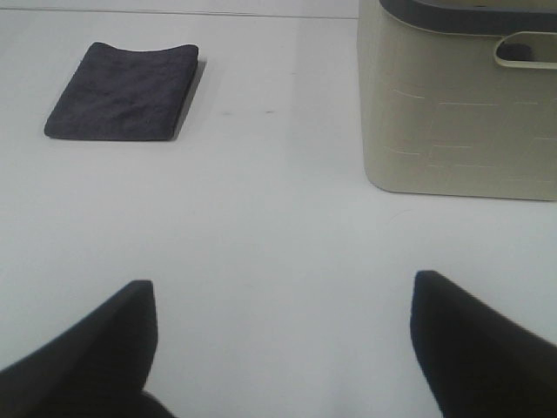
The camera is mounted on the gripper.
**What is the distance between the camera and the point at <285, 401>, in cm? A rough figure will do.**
33 centimetres

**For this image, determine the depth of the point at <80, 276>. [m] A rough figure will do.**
0.40 metres

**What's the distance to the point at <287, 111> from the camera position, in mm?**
549 millimetres

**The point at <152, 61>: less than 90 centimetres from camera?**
Yep

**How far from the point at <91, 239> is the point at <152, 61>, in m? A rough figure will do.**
0.28 metres

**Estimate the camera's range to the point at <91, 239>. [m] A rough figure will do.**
0.43 metres

